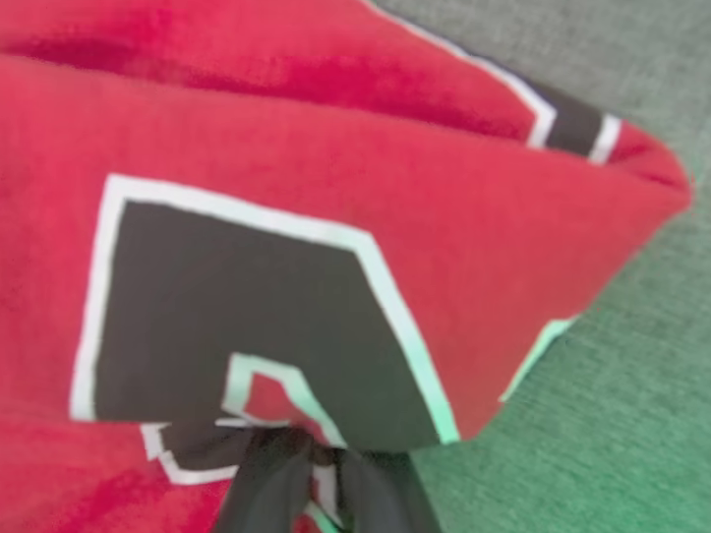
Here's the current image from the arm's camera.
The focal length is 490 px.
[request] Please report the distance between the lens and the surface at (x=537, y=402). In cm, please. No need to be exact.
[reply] 9
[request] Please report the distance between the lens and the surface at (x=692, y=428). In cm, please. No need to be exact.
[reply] 9
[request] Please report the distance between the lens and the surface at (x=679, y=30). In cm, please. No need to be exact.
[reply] 8
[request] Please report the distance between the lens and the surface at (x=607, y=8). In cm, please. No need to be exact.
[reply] 8
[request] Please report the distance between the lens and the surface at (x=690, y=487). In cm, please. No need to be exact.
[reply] 9
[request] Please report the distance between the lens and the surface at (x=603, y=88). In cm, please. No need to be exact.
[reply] 8
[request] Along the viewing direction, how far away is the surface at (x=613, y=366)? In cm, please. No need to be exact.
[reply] 9
